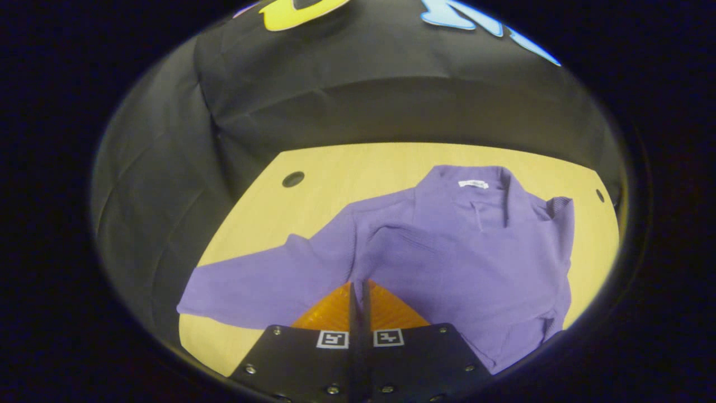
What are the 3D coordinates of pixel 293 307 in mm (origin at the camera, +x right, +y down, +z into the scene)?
(-79, 140, 176)

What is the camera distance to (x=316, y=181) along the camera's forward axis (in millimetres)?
361

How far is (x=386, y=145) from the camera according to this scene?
41.0cm

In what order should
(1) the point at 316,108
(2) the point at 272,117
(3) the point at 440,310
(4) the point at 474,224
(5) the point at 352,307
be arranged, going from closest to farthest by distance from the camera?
(5) the point at 352,307, (3) the point at 440,310, (4) the point at 474,224, (1) the point at 316,108, (2) the point at 272,117

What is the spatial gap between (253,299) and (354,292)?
170 millimetres

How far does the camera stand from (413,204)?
0.250m

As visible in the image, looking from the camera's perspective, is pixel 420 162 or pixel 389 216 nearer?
pixel 389 216

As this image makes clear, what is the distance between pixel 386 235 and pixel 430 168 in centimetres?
19.2

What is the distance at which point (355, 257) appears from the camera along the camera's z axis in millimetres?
212

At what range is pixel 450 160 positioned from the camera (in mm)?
326

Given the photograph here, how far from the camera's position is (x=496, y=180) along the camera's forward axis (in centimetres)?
23.7

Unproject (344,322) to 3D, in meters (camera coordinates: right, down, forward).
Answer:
(-0.008, 0.074, 0.081)

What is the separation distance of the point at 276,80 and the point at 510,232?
24.19 inches

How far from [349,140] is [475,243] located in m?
0.400

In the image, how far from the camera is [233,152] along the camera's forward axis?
0.583m

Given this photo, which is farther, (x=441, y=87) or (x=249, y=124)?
(x=249, y=124)

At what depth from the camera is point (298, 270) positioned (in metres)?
0.213

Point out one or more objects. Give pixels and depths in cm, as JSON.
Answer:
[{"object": "light wood table", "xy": [335, 173], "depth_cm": 36.5}]
